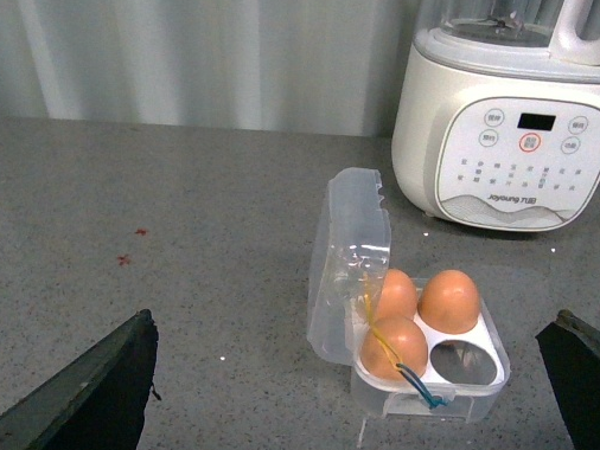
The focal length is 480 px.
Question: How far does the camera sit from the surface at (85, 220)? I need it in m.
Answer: 0.484 metres.

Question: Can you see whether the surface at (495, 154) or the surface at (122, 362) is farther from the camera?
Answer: The surface at (495, 154).

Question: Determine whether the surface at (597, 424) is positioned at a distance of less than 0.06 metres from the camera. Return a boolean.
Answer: False

